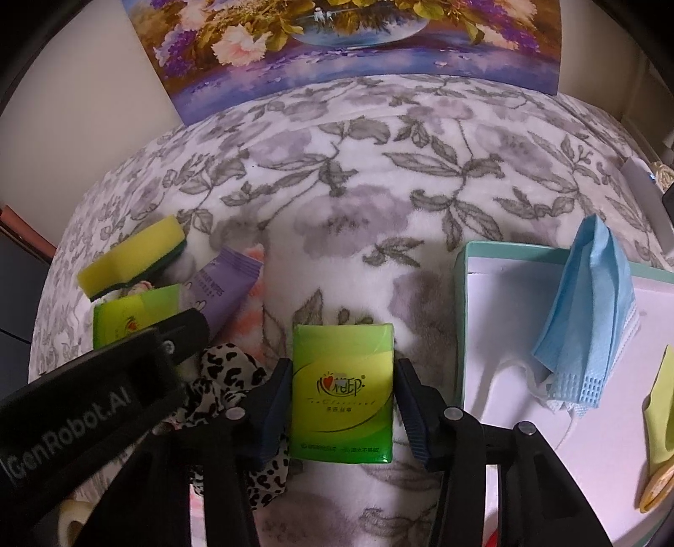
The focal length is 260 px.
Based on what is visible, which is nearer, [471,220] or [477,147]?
[471,220]

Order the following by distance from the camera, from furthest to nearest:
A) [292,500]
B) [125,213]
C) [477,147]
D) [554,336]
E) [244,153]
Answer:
[125,213]
[244,153]
[477,147]
[292,500]
[554,336]

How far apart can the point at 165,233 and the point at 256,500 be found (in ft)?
0.612

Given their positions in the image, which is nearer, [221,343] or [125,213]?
[221,343]

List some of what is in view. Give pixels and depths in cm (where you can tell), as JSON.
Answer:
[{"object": "tape roll", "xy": [71, 522]}, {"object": "floral blanket", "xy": [358, 189], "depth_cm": 16.8}, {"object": "open teal box", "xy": [463, 294], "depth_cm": 10.0}, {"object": "blue face mask", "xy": [590, 319]}, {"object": "flower painting", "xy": [337, 42]}]

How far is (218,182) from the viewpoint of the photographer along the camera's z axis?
0.204m

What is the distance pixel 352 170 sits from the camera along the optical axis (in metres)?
0.176

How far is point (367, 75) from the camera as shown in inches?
9.53

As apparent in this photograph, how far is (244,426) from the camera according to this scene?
0.231 ft

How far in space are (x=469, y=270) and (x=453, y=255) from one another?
0.62 inches

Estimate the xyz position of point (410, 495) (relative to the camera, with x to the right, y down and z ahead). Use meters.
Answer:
(0.035, 0.100, 0.098)

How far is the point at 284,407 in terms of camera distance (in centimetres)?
9.4

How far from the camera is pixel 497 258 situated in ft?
0.368

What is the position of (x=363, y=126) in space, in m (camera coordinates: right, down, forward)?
(0.018, -0.145, 0.186)

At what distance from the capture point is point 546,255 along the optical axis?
3.95 inches

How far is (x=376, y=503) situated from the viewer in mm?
100

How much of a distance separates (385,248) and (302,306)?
59 millimetres

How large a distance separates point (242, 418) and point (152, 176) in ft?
1.217
